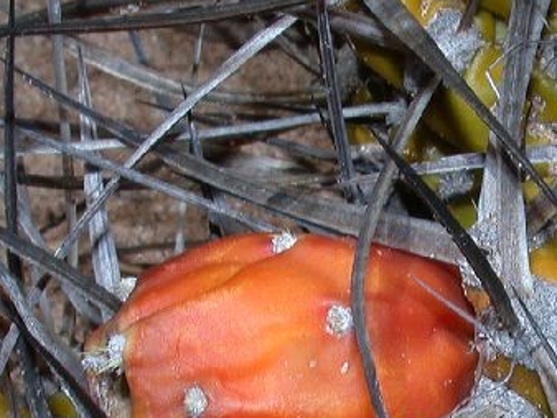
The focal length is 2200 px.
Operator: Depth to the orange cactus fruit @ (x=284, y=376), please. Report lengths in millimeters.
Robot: Roughly 154 millimeters.
